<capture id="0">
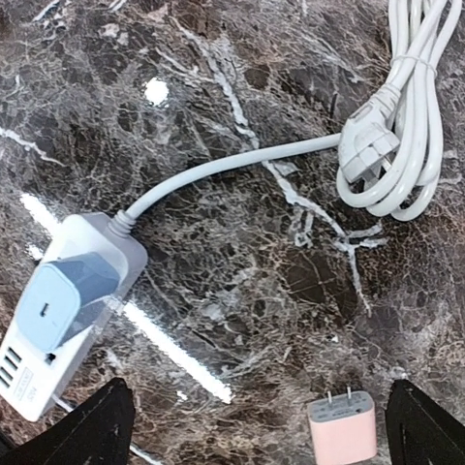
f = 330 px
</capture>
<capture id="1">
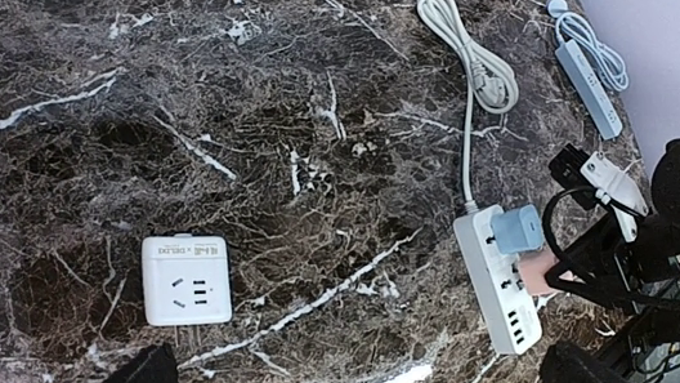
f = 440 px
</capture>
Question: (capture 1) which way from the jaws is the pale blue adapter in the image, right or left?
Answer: right

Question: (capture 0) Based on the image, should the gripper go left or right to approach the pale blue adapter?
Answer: left

